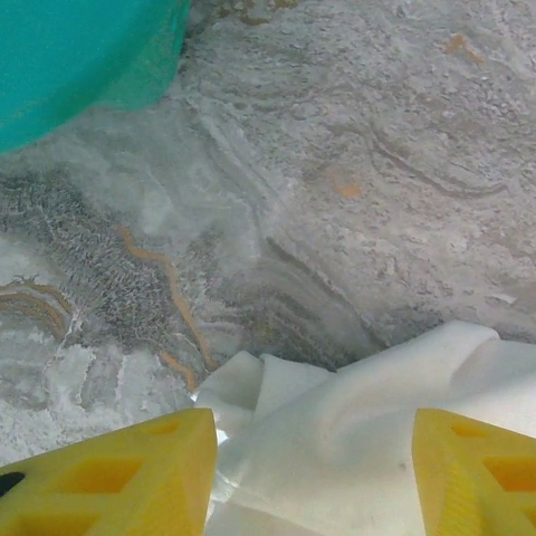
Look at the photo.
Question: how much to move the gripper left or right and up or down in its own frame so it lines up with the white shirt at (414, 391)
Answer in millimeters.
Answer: 32 millimeters right, then 23 millimeters down

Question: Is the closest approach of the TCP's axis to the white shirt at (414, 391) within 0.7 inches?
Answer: no

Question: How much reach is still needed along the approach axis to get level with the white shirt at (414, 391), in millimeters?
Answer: 40 millimeters

